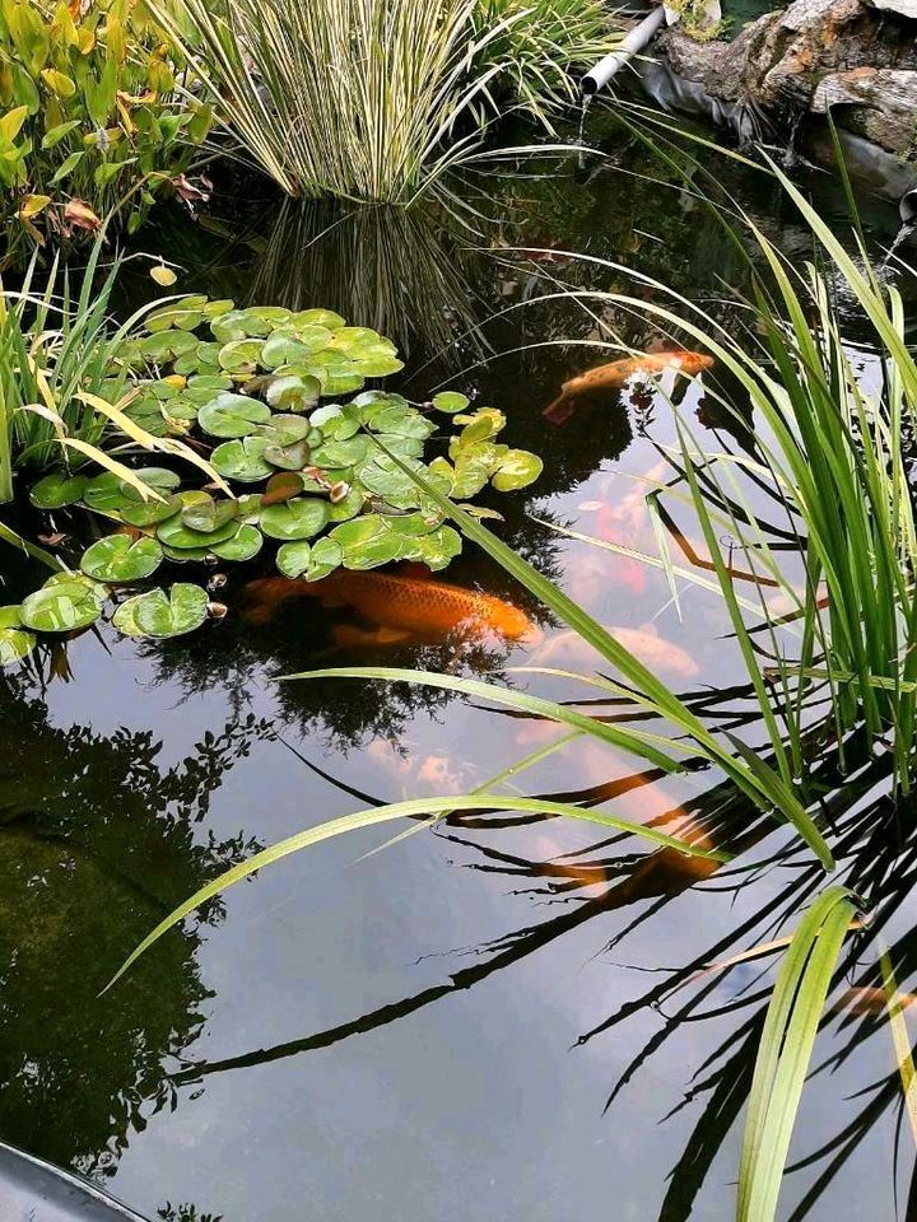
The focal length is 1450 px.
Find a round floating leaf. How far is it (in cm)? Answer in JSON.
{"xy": [121, 559], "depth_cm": 192.0}
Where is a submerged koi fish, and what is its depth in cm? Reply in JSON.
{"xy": [396, 606], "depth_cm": 188.1}
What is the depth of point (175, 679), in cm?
182.4
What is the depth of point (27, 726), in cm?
175.6
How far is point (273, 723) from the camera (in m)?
1.77
